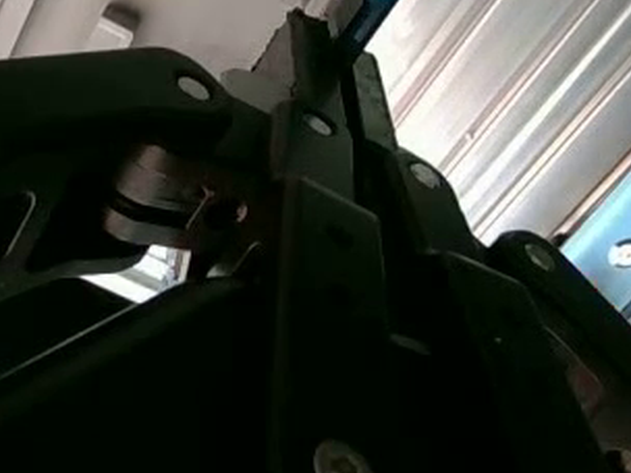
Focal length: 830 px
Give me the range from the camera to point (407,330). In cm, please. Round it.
10 cm.

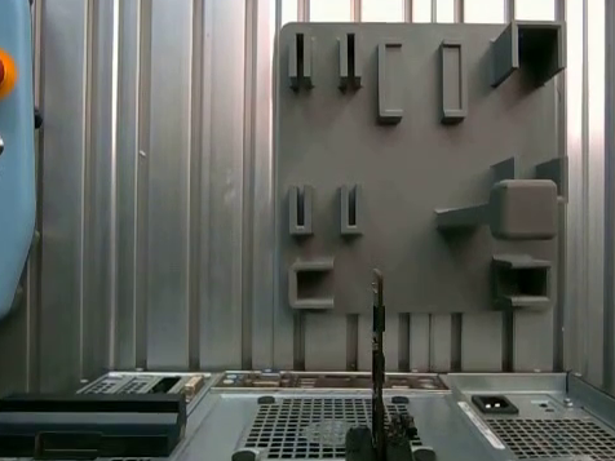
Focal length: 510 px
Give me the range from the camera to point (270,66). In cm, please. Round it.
39 cm.

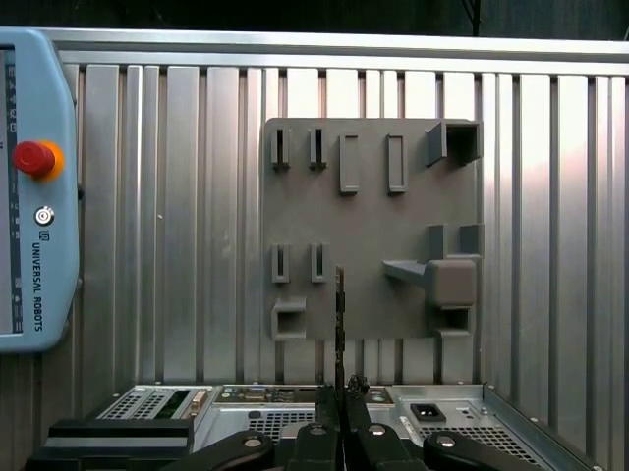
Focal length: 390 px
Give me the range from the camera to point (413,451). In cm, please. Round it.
10 cm.

